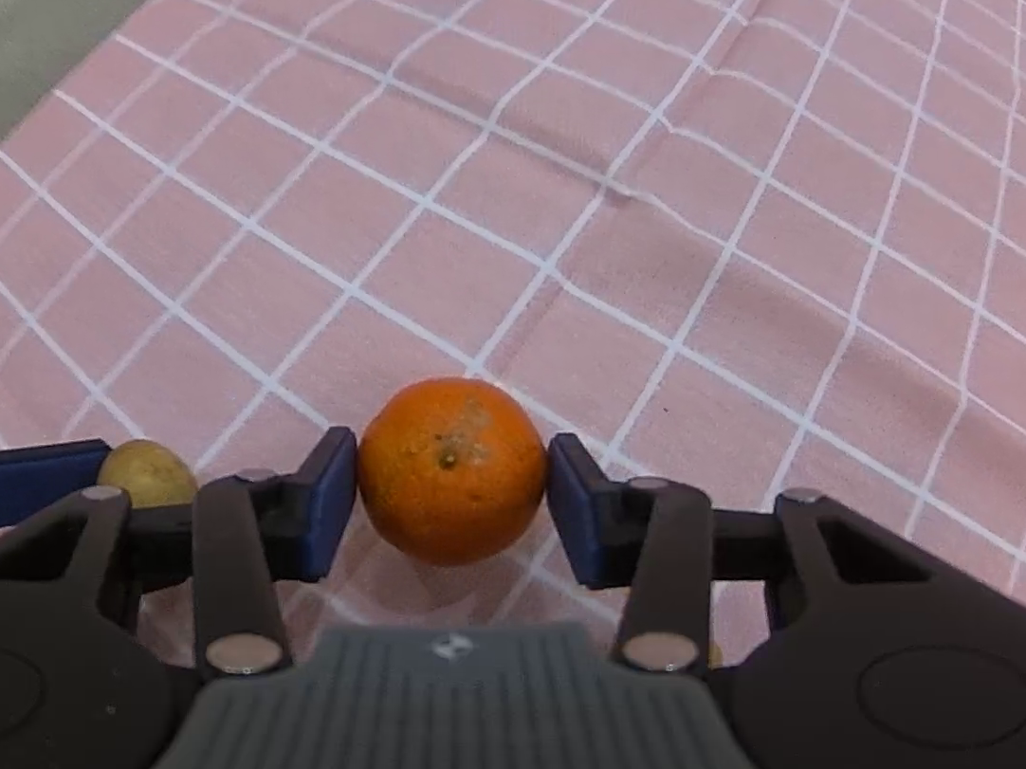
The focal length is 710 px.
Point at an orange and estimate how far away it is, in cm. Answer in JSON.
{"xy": [453, 472], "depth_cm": 13.3}
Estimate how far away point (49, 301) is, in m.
0.22
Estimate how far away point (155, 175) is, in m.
0.25
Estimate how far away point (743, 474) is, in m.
0.18
